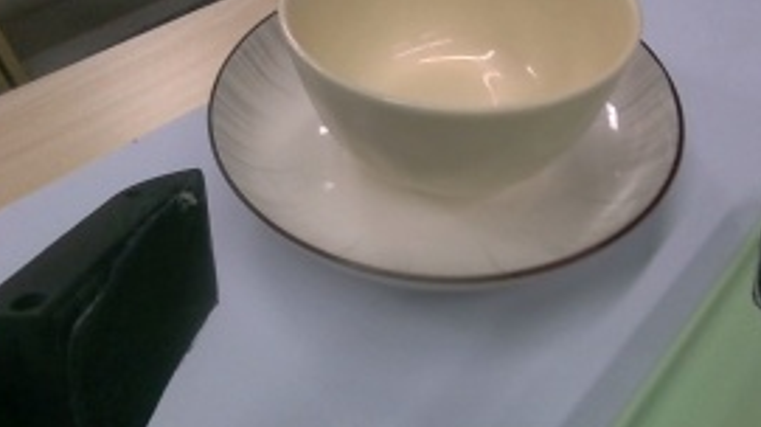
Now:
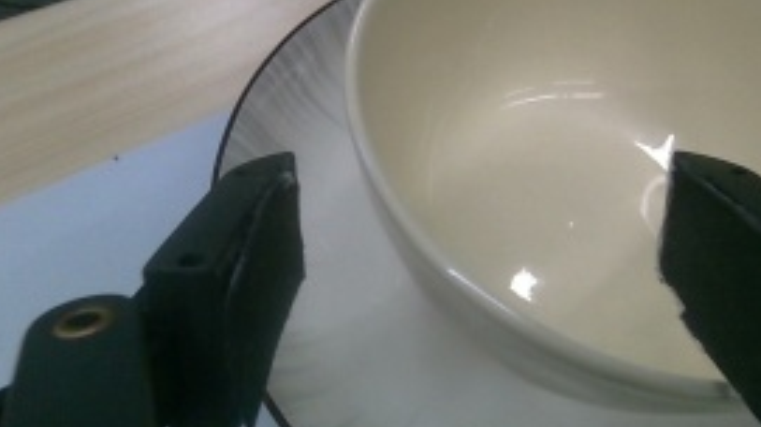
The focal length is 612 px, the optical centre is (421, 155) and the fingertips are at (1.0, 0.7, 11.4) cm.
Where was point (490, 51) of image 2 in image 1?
[377, 25]
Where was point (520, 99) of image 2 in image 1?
[402, 52]
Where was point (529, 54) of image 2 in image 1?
[405, 25]
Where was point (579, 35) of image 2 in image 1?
[435, 6]
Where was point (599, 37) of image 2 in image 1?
[449, 6]
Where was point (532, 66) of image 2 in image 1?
[406, 28]
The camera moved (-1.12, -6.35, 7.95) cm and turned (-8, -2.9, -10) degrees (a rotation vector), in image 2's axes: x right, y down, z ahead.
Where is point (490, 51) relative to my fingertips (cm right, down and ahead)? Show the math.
Match in image 1: (377, 25)
Lens distortion: small
Corrected for the turn = (377, 25) rotated by (8, 2.9, 10) degrees = (439, -70)
Parallax in y = -70 - 51 = -121 px
Pixels from centre = -70 - 155 = -225 px
Depth = (focal length * move down - pixels from centre * move ahead) / parallax = (612 * (-6.35) - (-225) * 7.95) / (-121) = (-3886.2 - (-1788.75)) / (-121) = -2097.45 / (-121) = 17.3 cm
Right of the camera = (x - centre x) * depth / focal length = (490 - 421) * 17.3 / 612 = 2.0 cm
Down from the camera = (y - centre y) * depth / focal length = (51 - 155) * 17.3 / 612 = -2.9 cm
From the fingertips = (right, down, depth) - fingertips = (2.0, -2.9, 17.3) - (1.0, 0.7, 11.4) = (1.0, -3.6, 5.9) cm
If I closed now, would that point be between the fingertips? no
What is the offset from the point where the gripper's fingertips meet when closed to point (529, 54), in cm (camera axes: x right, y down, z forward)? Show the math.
Match in image 1: (405, 25)
Lens distortion: small
Corrected for the turn = (405, 25) rotated by (8, 2.9, 10) degrees = (467, -65)
Parallax in y = -65 - 54 = -119 px
Pixels from centre = -65 - 155 = -220 px
Depth = (focal length * move down - pixels from centre * move ahead) / parallax = (612 * (-6.35) - (-220) * 7.95) / (-119) = (-3886.2 - (-1749)) / (-119) = -2137.2 / (-119) = 18.0 cm
Right of the camera = (x - centre x) * depth / focal length = (529 - 421) * 18.0 / 612 = 3.2 cm
Down from the camera = (y - centre y) * depth / focal length = (54 - 155) * 18.0 / 612 = -3.0 cm
From the fingertips = (right, down, depth) - fingertips = (3.2, -3.0, 18.0) - (1.0, 0.7, 11.4) = (2.2, -3.7, 6.6) cm
If I closed now, would that point be between the fingertips? no
